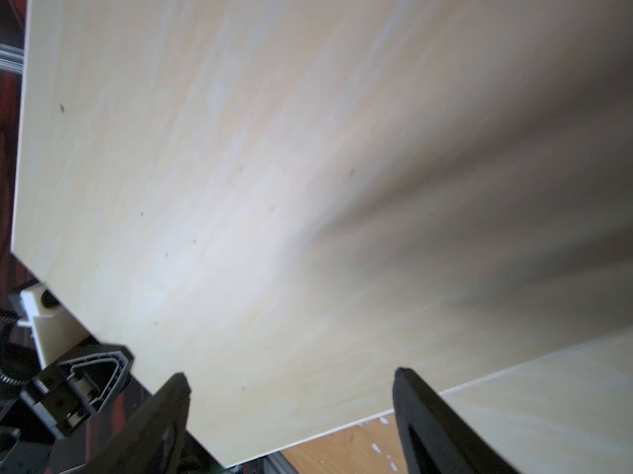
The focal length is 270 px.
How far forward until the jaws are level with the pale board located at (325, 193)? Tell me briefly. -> I'd say 6.0 cm.
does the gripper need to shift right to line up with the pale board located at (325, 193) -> yes
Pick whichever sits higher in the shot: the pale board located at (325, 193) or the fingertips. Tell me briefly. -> In the shot, the pale board located at (325, 193) appears higher than the fingertips.
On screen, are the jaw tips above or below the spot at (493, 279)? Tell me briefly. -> The jaw tips appear below the spot at (493, 279) in the image.
